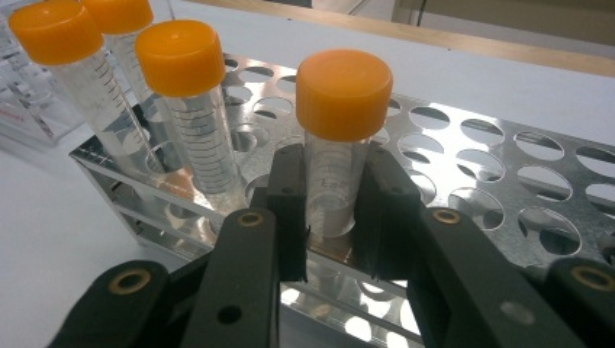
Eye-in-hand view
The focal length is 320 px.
Question: How long would a straight line from the gripped tube at (338,137) to pixel (499,216) be? A rough figure will do. Tell me briefly.
Answer: Estimated: 78 millimeters.

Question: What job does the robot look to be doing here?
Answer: Handling capped tubes at a rack

Question: how far past the gripped tube at (338,137) is pixel (531,151), depth-wise
A rough figure will do. Tell me briefly.
Answer: About 78 millimeters further away.

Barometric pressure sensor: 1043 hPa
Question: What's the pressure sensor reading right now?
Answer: 1043 hPa

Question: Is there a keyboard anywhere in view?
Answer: No, there's no keyboard in view.

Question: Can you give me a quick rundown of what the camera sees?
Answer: A dark two-fingered gripper is closed around a clear tube with an orange cap, over a shiny metal rack with rows of round holes. More orange-capped clear tubes stand on the left side. The rack sits on a pale work surface.

